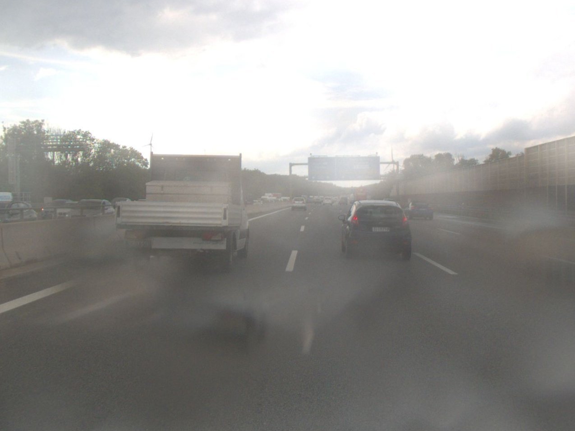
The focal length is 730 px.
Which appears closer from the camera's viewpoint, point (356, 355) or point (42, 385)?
point (42, 385)

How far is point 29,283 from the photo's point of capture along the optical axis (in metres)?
12.9

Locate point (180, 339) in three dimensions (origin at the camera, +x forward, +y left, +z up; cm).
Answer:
(784, 114, -126)

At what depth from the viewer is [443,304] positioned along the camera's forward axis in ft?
35.5

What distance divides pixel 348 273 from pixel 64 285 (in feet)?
18.5

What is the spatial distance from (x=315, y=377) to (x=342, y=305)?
14.8 ft

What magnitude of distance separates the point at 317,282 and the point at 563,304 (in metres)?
4.32

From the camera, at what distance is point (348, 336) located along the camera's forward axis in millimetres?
8125

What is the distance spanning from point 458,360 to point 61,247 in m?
12.3

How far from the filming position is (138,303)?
10606mm

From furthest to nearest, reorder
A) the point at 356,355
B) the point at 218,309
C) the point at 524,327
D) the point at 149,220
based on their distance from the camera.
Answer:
1. the point at 149,220
2. the point at 218,309
3. the point at 524,327
4. the point at 356,355

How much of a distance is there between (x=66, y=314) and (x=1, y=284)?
3446 mm

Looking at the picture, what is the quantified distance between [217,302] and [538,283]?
6535 millimetres

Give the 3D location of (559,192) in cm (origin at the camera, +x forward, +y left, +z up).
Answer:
(5068, -1914, 152)

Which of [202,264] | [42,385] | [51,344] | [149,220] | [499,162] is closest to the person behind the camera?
[42,385]

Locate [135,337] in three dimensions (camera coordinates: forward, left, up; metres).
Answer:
(8.06, 1.66, -1.27)

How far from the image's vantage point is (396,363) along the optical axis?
690 centimetres

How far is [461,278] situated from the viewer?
14.4 metres

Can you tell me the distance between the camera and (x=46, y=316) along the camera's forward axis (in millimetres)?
9268

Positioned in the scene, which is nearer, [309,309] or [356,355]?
[356,355]

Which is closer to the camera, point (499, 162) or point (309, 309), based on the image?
point (309, 309)

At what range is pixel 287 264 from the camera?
17.0 meters

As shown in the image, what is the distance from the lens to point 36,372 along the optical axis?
647 centimetres
